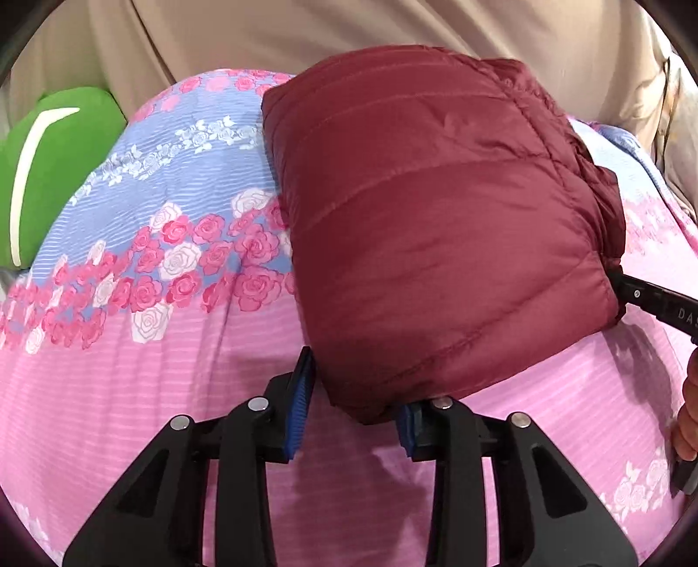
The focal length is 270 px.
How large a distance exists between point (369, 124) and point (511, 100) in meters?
0.109

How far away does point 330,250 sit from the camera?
0.094 meters

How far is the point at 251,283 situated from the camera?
5.96 inches

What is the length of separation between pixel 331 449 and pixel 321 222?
97 millimetres

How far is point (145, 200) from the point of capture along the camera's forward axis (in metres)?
0.200

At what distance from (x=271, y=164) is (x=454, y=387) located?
22.9 cm

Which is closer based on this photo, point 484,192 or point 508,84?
point 484,192

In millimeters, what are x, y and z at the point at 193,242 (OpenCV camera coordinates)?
(-113, -32, 169)

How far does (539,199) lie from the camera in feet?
0.290

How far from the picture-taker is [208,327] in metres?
0.136

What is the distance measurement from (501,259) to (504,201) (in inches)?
1.02

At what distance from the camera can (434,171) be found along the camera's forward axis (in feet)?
0.294

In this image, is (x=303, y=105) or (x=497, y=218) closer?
(x=497, y=218)

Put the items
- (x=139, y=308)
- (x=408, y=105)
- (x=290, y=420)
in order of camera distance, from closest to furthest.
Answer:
(x=290, y=420) < (x=408, y=105) < (x=139, y=308)

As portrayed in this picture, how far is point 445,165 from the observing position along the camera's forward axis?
0.091 meters

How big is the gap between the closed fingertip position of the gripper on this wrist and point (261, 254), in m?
0.084

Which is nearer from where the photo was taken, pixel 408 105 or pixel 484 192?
pixel 484 192

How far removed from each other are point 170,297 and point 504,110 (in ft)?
0.776

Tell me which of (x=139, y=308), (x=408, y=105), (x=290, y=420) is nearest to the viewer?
(x=290, y=420)

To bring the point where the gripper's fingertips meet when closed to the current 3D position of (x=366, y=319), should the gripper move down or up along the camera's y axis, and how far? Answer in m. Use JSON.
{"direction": "up", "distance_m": 0.025}

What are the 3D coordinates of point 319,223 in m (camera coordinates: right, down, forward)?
(-0.012, -0.024, 0.102)

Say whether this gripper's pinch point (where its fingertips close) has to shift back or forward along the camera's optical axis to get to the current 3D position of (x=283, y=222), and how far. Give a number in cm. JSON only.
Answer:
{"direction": "forward", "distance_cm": 4.8}

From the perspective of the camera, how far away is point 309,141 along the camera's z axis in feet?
0.406

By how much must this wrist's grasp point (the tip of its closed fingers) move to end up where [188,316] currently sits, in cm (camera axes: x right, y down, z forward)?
(-9.6, -1.6, 0.9)

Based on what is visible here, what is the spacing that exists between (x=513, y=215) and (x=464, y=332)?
4.9 cm

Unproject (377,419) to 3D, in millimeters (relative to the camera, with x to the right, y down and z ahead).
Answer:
(11, 52, 95)

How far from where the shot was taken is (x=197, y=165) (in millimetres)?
224
